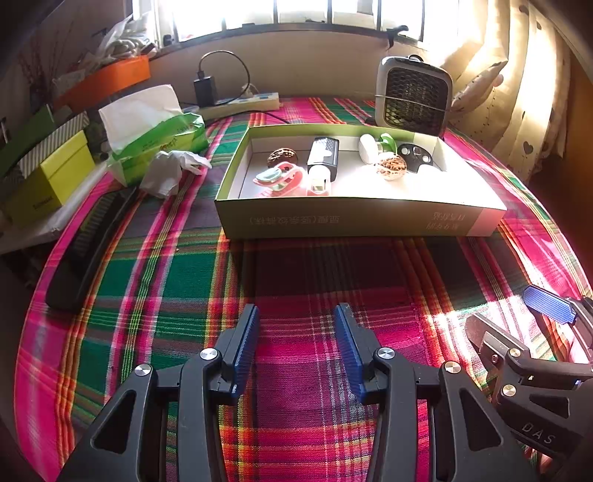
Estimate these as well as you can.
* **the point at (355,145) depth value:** 9.6 in.
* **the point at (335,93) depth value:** 20.0 in.
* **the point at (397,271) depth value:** 5.6 in.
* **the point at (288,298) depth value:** 5.3 in.
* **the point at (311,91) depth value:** 19.7 in.
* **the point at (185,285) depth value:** 5.5 in.
